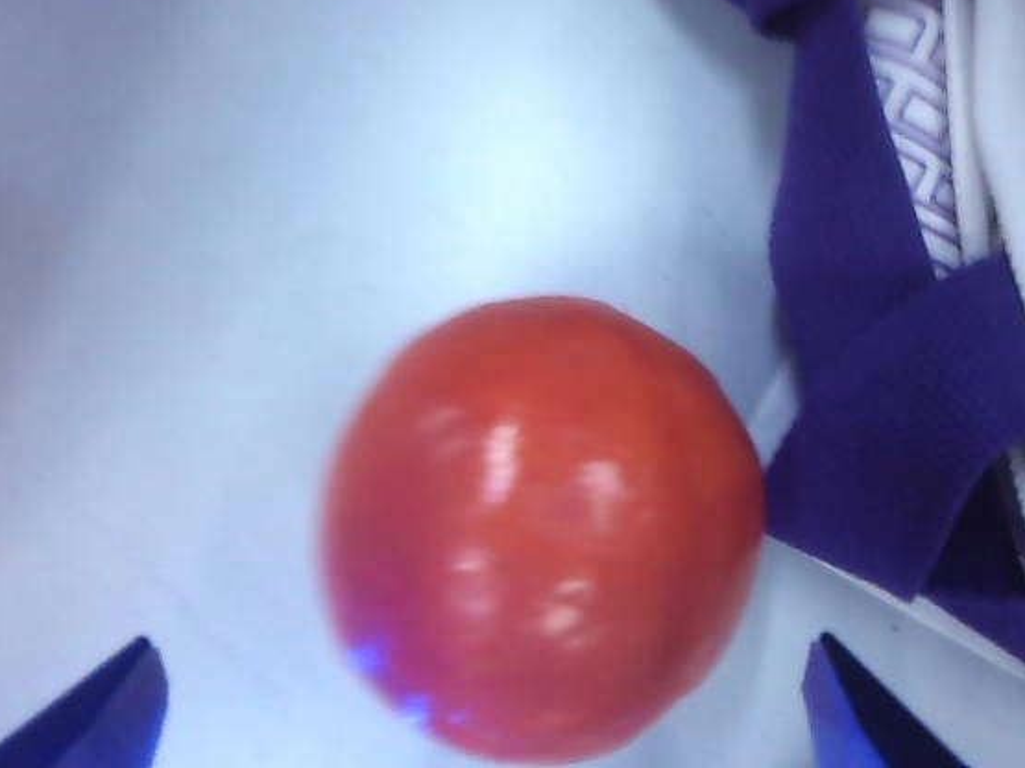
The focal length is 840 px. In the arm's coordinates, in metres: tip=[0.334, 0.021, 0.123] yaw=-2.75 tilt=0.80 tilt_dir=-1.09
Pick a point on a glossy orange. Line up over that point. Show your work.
Glossy orange: pixel (543, 508)
Spot straight below the gripper: (518, 626)
Gap right in the image ≈ 0.004 m
Gap up in the image ≈ 0.017 m
Image right, in the arm's axes = (cos(yaw), sin(yaw)) = (cos(-2.75), sin(-2.75)) = (-0.924, -0.382)
Image up, in the arm's axes = (-sin(yaw), cos(yaw)) = (0.382, -0.924)
Move = gap right × image right + gap up × image up = 0.004 × (-0.924, -0.382) + 0.017 × (0.382, -0.924) = (0.003, -0.017) m
New position = tip + move = (0.334, 0.021) + (0.003, -0.017) = (0.337, 0.004) m
Length of the move = √(0.003² + (-0.017)²) = 0.017 m
Already lined up (within 0.02 m)? 0.017 < 0.02, so yes
